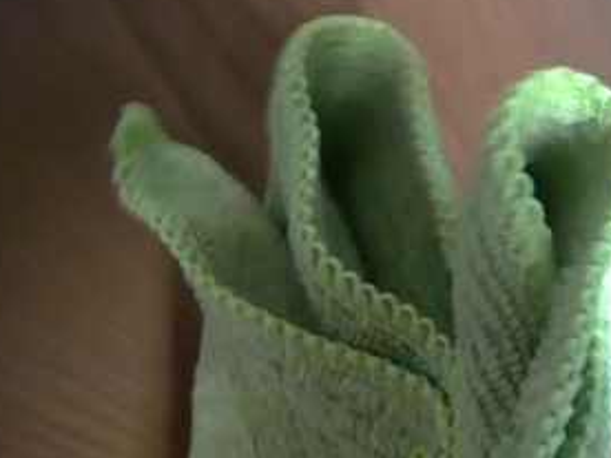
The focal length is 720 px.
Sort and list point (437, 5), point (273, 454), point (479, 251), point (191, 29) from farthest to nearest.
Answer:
1. point (437, 5)
2. point (191, 29)
3. point (273, 454)
4. point (479, 251)

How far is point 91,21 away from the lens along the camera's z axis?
0.630ft

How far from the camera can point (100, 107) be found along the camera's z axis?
194 millimetres

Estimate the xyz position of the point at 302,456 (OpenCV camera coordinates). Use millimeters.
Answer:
(0, 43, 134)

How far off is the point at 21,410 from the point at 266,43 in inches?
4.68

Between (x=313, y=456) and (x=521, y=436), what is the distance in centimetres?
7.2

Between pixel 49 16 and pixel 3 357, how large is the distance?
79 mm

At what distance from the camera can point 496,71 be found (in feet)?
0.968

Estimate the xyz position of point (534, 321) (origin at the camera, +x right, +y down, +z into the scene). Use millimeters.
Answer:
(25, 10, 75)

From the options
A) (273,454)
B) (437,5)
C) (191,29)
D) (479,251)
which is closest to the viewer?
(479,251)

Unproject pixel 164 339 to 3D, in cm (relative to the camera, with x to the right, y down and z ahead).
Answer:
(-3.7, 3.0, 20.6)

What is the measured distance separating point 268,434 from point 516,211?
7.8 centimetres

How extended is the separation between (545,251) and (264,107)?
155 mm

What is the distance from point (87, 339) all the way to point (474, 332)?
0.442 feet

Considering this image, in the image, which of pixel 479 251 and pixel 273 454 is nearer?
pixel 479 251

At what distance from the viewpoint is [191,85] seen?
20.9 cm

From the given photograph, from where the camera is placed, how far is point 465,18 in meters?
0.280

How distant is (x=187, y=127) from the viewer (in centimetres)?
20.8

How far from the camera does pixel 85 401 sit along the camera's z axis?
193 millimetres

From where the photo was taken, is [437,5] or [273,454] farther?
[437,5]

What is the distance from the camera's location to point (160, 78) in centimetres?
20.3

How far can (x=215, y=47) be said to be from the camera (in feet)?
0.700
